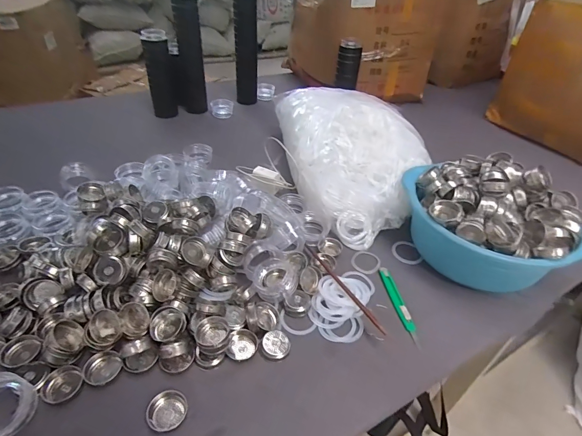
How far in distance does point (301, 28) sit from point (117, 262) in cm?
101.8

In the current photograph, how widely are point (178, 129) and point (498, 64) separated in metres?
1.299

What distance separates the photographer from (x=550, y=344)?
1287mm

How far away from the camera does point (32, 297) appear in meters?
0.506

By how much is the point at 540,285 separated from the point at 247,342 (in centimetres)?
49.9

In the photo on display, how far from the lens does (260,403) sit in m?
0.442

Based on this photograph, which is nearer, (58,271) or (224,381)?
(224,381)

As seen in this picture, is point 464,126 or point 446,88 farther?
point 446,88

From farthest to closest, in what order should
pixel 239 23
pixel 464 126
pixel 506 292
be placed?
pixel 464 126 → pixel 239 23 → pixel 506 292

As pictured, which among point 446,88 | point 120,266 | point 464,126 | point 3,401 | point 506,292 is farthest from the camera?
point 446,88

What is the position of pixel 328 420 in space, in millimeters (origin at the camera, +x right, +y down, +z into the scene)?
(46, 252, 431)

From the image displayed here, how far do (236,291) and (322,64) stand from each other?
35.43 inches

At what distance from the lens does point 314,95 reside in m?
0.858

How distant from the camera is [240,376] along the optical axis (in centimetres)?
46.7

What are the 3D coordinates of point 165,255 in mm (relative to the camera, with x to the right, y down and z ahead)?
(-183, 54, 511)

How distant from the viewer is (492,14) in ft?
4.224

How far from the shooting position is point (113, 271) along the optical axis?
1.686 ft

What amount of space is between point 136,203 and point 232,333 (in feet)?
0.893

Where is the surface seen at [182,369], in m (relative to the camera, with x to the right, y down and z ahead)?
(-0.144, 0.201, 0.460)

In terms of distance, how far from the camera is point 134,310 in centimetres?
49.6

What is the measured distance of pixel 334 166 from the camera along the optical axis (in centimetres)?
68.8

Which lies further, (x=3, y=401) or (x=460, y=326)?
(x=460, y=326)

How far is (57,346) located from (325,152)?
0.534 m
